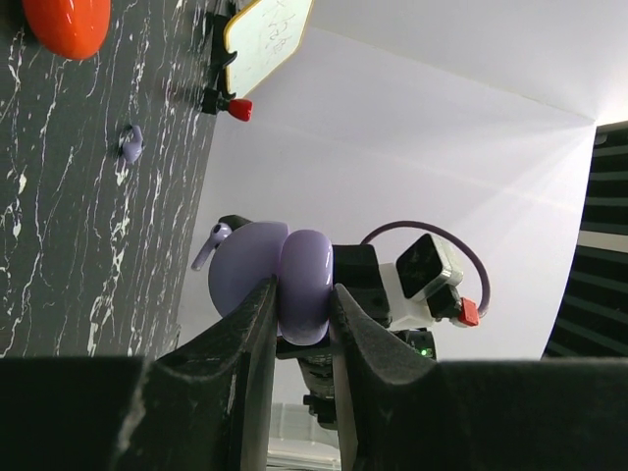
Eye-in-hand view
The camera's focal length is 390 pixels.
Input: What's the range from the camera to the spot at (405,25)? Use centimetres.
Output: The camera is 79.6cm from the spot at (405,25).
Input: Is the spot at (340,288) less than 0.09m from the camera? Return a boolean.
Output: false
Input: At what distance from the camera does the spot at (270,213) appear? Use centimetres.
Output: 87.9cm or so.
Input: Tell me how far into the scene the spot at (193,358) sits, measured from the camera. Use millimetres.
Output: Close to 73mm.
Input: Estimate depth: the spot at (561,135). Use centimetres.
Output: The depth is 97.1cm.
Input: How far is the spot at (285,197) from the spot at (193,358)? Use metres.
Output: Approximately 0.818m.
